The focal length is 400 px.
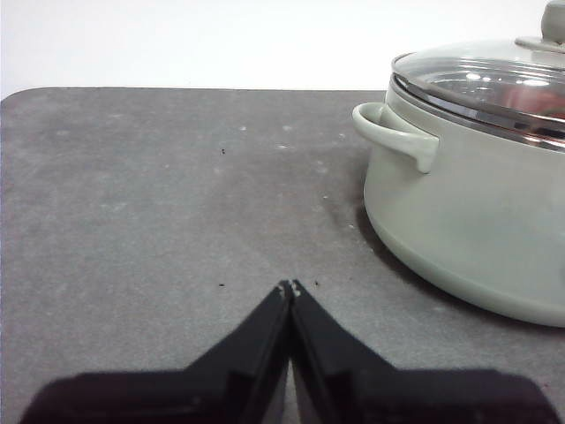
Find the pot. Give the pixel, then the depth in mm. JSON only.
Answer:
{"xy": [477, 220], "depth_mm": 246}

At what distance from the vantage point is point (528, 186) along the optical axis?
0.728 feet

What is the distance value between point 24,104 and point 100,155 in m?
0.26

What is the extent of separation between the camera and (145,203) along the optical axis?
0.40 meters

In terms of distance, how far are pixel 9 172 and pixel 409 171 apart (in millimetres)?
418

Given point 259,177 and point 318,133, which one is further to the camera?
point 318,133

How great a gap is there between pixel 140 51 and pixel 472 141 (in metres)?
0.65

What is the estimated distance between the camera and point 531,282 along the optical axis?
0.799 feet

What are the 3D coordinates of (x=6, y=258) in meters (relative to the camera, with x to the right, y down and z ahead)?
(-0.223, 0.036, 0.318)

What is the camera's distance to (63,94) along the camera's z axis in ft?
2.22

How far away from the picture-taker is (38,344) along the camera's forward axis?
0.827 feet

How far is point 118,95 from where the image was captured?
0.69m

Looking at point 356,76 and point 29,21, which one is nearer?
point 29,21

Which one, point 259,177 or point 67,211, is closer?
point 67,211

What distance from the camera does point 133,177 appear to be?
440 mm

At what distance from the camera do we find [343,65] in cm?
77.8

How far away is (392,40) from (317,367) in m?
0.80

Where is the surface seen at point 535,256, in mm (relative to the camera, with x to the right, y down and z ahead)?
(144, 26, 235)
